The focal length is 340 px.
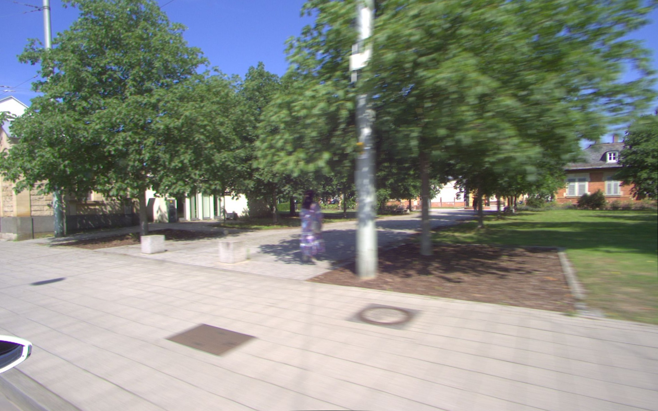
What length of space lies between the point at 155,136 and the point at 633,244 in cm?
1571

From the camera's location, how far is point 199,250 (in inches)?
405

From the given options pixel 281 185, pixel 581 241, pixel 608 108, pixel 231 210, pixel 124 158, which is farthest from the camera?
pixel 231 210

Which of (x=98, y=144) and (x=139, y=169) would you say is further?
(x=139, y=169)

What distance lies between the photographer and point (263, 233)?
1563cm

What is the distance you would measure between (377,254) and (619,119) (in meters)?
5.61

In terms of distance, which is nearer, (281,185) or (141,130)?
(141,130)

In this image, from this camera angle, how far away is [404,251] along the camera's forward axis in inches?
316

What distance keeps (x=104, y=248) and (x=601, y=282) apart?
42.7ft

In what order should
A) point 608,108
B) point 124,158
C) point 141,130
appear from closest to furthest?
point 608,108
point 124,158
point 141,130

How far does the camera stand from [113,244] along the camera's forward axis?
41.6 ft

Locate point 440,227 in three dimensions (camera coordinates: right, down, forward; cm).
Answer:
(581, 80, 1766)

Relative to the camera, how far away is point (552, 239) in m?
10.5

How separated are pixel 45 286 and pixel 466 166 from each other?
7.57 metres

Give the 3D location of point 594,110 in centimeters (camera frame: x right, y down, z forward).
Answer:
(406, -149, 516)

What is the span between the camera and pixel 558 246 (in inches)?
350

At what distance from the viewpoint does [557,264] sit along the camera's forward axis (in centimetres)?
646

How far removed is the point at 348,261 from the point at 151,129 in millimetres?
8230

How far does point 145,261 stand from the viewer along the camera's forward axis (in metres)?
8.62

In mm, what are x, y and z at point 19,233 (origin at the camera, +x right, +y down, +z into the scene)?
(-13956, 933, 15136)

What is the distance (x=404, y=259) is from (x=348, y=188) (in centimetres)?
227

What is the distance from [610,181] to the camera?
108 feet

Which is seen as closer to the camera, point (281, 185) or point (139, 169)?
point (139, 169)
